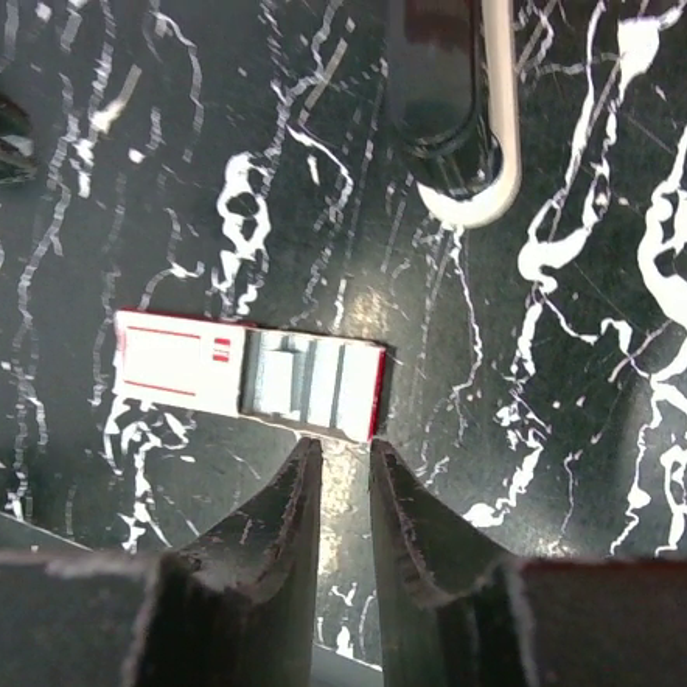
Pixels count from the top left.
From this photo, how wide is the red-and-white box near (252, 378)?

1.5 in

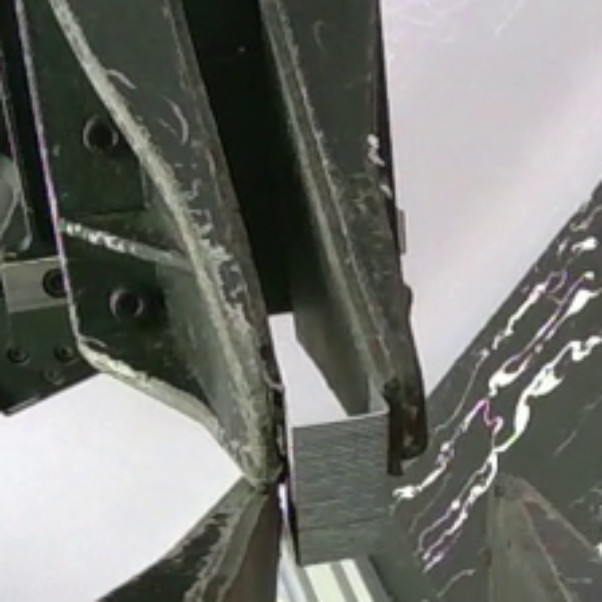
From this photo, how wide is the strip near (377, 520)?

0.5 in

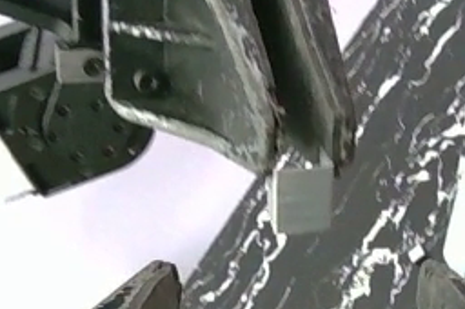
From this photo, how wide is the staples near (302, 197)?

0.5 in

